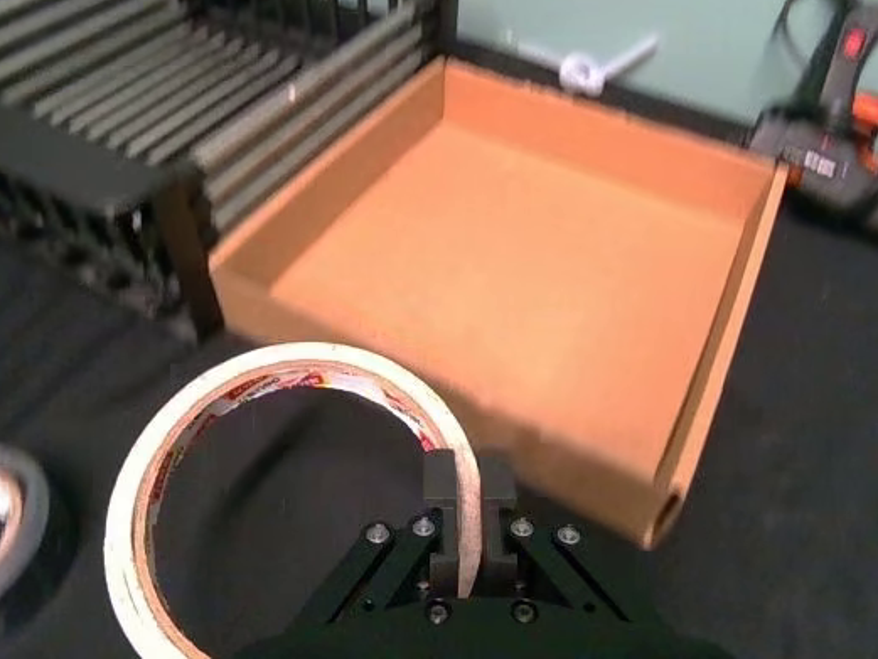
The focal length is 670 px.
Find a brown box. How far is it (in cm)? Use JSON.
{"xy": [546, 250], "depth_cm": 33.8}
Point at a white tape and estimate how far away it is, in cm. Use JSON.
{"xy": [265, 371], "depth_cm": 19.2}
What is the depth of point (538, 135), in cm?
38.9
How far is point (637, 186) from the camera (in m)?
0.38
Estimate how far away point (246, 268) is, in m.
0.29
